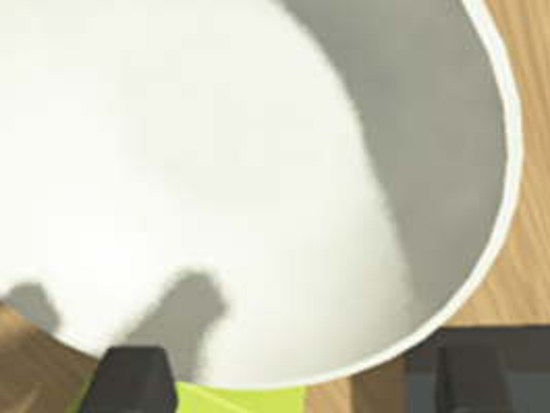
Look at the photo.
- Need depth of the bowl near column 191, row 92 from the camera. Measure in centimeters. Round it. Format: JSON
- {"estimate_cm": 17}
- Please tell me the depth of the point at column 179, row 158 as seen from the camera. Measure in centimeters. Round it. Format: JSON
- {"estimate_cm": 18}
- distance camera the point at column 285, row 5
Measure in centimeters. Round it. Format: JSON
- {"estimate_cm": 15}
